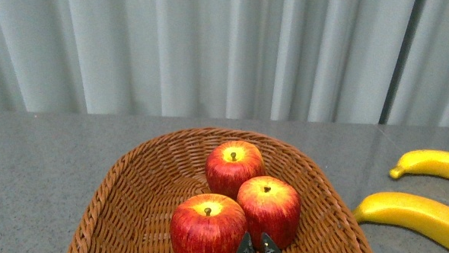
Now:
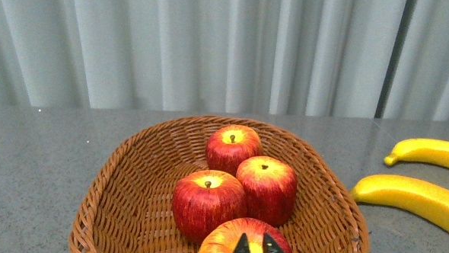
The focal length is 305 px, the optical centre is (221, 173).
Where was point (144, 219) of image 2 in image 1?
[142, 242]
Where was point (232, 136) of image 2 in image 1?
[233, 154]
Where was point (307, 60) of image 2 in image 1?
[310, 64]
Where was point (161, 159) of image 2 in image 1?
[159, 175]
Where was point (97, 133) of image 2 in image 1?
[93, 142]
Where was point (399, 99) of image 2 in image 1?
[404, 104]
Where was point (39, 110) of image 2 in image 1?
[35, 116]
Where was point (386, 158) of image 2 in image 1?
[391, 171]
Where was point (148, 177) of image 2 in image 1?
[146, 195]
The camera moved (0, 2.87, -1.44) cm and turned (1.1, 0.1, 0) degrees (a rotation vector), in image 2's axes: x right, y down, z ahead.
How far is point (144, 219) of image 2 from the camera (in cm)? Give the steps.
Match in image 1: (142, 242)
Lens distortion: small
Without the rotation = (142, 242) rotated by (-1.1, -0.1, 0) degrees = (141, 248)
Shift in y = 248 − 219 = 29 px
Pixels from centre = 248 − 173 = 75 px
Depth = (focal length × move down − pixels from centre × move ahead) ÷ shift = (305 × 2.87 − 75 × (-1.44)) ÷ 29 = (875.35 − (-108)) ÷ 29 = 983.35 ÷ 29 = 33.9 cm
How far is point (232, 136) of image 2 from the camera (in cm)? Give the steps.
Match in image 1: (233, 154)
Lens distortion: small
Without the rotation = (233, 154) rotated by (-1.1, -0.1, 0) degrees = (232, 160)
Shift in y = 160 − 136 = 24 px
Pixels from centre = 160 − 173 = -13 px
Depth = (focal length × move down − pixels from centre × move ahead) ÷ shift = (305 × 2.87 − (-13) × (-1.44)) ÷ 24 = (875.35 − 18.72) ÷ 24 = 856.63 ÷ 24 = 35.7 cm
